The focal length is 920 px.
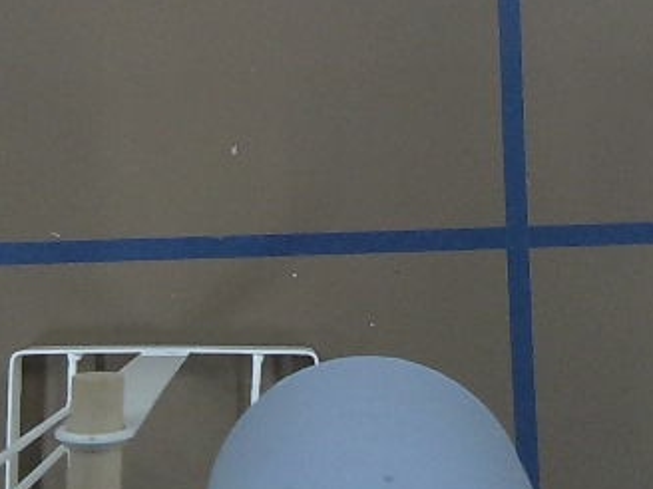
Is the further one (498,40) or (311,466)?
(498,40)

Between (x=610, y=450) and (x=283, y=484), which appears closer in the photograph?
(x=283, y=484)

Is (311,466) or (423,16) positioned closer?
(311,466)

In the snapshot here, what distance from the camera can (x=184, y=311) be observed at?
0.412 metres

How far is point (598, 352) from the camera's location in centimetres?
41.9

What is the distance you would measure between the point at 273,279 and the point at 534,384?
126mm

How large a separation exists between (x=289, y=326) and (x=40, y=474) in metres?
0.126

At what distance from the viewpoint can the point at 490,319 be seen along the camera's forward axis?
417 millimetres

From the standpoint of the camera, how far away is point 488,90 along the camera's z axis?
1.370ft

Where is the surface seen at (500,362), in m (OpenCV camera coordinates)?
(0.078, 0.053, 0.417)

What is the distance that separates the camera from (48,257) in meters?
0.409

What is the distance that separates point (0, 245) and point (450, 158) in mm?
205

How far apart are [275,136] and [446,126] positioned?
78mm

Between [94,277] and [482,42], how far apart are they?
0.670 feet

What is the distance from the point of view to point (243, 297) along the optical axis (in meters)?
0.413

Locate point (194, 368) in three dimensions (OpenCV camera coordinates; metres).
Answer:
(-0.059, 0.055, 0.411)

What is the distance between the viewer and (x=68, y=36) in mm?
410

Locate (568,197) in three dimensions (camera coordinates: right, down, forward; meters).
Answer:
(0.109, -0.021, 0.419)

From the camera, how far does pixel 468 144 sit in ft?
1.369

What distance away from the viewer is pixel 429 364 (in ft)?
1.367

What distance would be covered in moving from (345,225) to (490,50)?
10.4 centimetres
